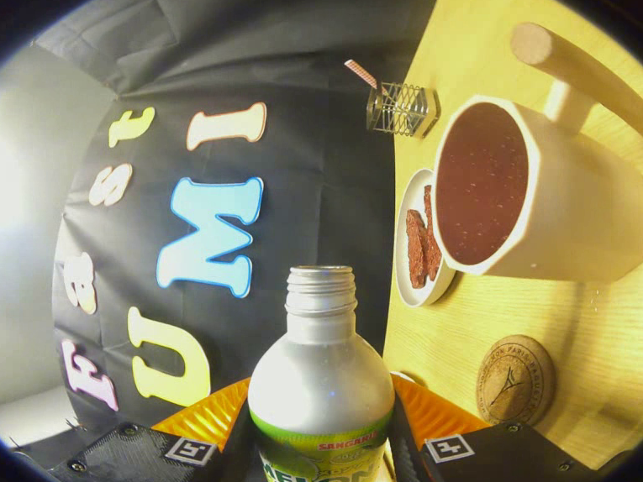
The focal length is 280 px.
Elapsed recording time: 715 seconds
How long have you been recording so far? I have been recording for 715 seconds.
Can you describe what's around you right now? I have a silver bottle with a green label between my orange ridged fingers. To the right is a light wooden table with a large pale mug of reddish-brown liquid, a white dish of brown food pieces and a round cork coaster. To the left, colourful letters are fixed to a black backdrop.
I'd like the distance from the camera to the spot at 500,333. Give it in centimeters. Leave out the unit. 16.1
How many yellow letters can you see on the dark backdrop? I can see two yellow letters.
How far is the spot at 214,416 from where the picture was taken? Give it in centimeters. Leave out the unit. 8.3
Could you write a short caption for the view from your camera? A robot gripper holds a silver bottle beside a wooden table, with colourful letters on a black backdrop.
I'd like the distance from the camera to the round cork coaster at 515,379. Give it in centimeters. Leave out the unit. 12.5
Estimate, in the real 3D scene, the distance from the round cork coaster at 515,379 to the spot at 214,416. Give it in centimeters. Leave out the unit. 18.0
